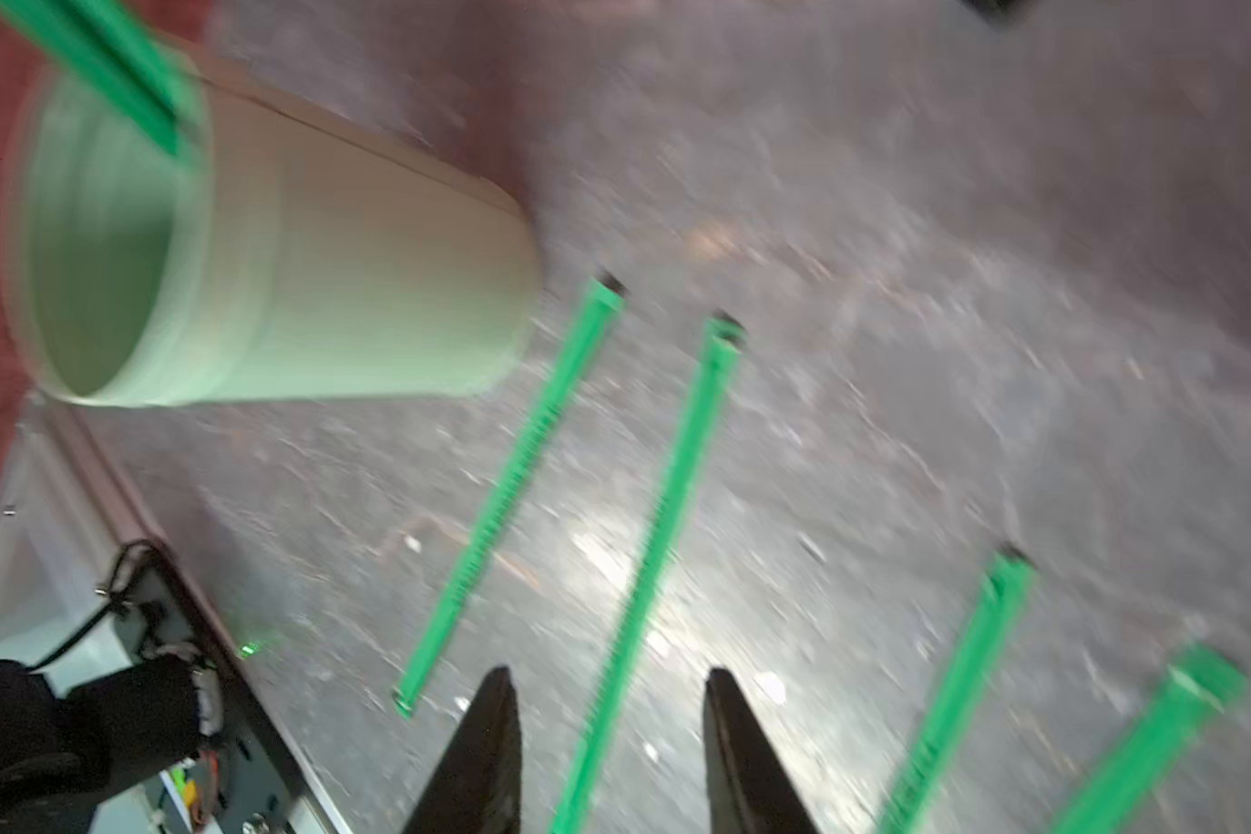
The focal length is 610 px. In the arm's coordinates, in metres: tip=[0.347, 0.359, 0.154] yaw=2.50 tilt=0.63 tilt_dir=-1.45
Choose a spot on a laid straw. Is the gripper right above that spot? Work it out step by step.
Laid straw: at (604, 297)
Spot straight below the gripper: (803, 492)
Offset right in the image ~ -0.089 m
Offset up in the image ~ 0.074 m
Image right, in the arm's axes = (cos(yaw), sin(yaw)) = (cos(2.50), sin(2.50)) = (-0.801, 0.598)
Image up, in the arm's axes = (-sin(yaw), cos(yaw)) = (-0.598, -0.801)
Move = offset right * image right + offset up * image up = -0.089 * (-0.801, 0.598) + 0.074 * (-0.598, -0.801) = (0.027, -0.112) m
New position = tip + move = (0.347, 0.359) + (0.027, -0.112) = (0.374, 0.247) m
Distance to move = sqrt(0.027**2 + (-0.112)**2) = 0.115 m
Lined up (within 0.02 m)? 0.115 >= 0.02, so no
